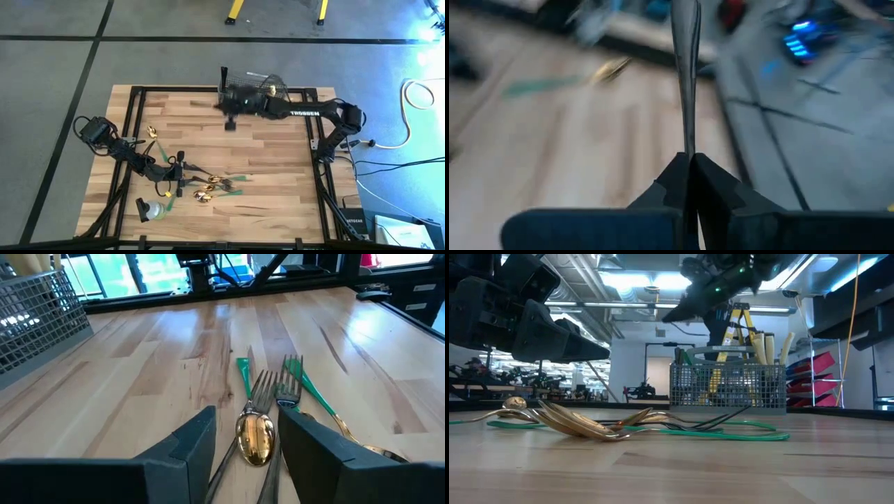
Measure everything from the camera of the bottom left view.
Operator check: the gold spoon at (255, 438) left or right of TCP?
right
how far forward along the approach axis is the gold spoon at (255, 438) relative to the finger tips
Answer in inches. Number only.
2.6
